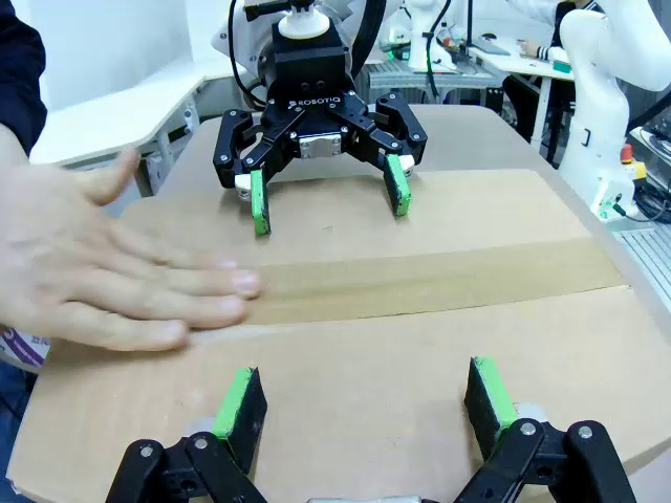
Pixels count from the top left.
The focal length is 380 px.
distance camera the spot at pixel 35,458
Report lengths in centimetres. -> 11.3 centimetres.
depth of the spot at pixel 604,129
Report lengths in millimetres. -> 531 millimetres.
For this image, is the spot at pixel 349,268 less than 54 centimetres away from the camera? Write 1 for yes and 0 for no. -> 1
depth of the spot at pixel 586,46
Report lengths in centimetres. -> 50.0 centimetres.
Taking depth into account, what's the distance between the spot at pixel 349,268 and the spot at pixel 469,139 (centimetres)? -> 47.3 centimetres.
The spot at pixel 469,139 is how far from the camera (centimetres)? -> 58.9 centimetres.
